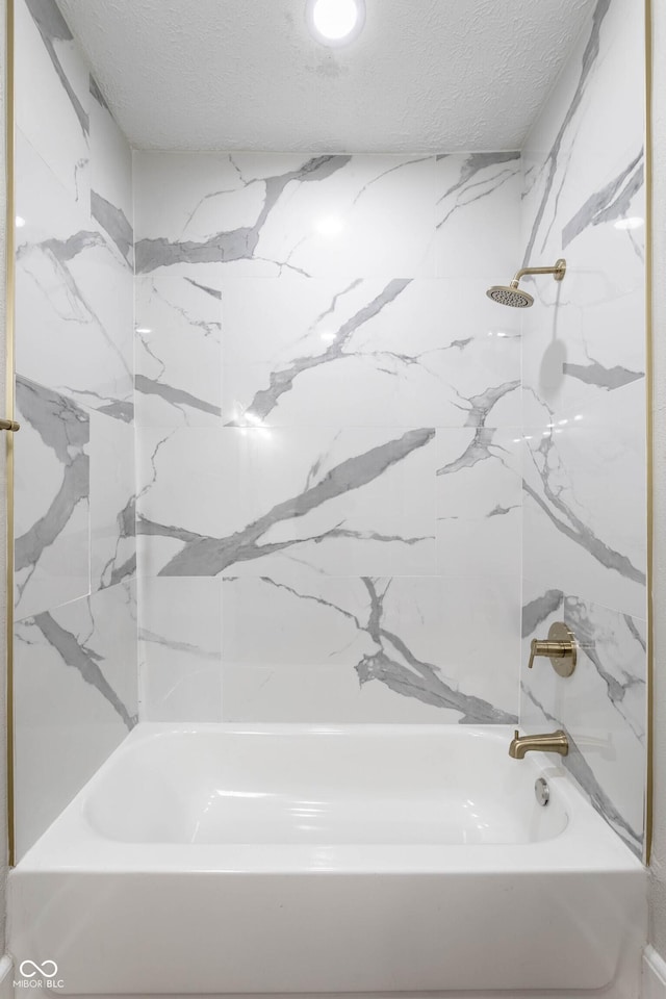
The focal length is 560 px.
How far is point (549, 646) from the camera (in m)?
1.49
